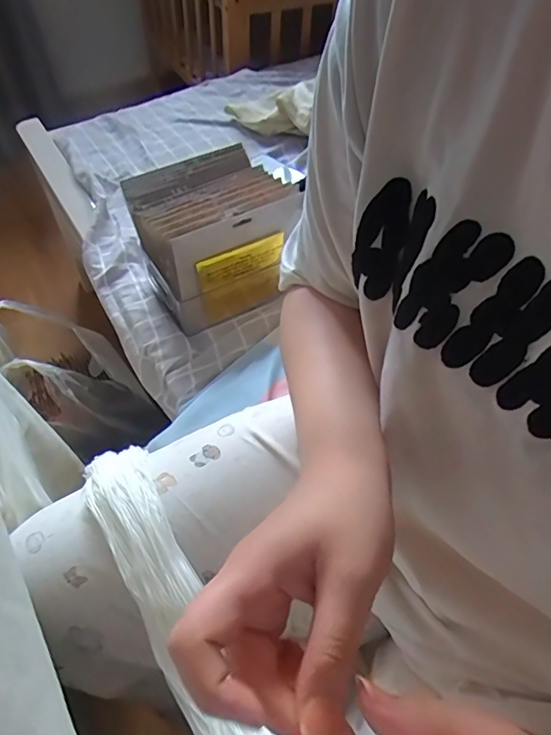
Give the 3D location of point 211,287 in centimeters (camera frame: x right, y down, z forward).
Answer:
(-8.6, -10.8, 69.9)

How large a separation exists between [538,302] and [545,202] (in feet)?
0.141

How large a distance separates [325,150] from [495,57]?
0.375ft

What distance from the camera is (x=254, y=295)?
29.68 inches

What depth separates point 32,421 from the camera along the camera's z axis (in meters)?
0.690

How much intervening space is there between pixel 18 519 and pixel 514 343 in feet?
1.552

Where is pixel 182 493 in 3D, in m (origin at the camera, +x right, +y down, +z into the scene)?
(-0.077, 0.104, 0.427)

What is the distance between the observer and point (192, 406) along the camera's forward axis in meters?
0.591

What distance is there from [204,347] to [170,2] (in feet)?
4.872

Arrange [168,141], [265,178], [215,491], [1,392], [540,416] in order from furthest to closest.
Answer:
1. [168,141]
2. [265,178]
3. [1,392]
4. [215,491]
5. [540,416]

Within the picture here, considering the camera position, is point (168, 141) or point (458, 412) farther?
point (168, 141)

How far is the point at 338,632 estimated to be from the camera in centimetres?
20.7

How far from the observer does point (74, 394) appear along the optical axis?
838 millimetres

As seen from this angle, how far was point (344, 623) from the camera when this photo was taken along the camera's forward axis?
20.8 cm

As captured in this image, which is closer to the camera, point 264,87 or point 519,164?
point 519,164

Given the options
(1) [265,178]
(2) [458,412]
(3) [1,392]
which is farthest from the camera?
(1) [265,178]

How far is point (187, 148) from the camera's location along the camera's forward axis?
1.058 metres

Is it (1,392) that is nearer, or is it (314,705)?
(314,705)

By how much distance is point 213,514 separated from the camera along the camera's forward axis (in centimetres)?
41.9

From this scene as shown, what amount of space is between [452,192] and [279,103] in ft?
3.062

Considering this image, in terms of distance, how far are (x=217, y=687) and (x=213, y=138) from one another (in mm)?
1076

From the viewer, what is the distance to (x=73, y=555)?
15.95 inches

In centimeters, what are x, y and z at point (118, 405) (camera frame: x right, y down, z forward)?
(-27.2, 6.5, 89.5)
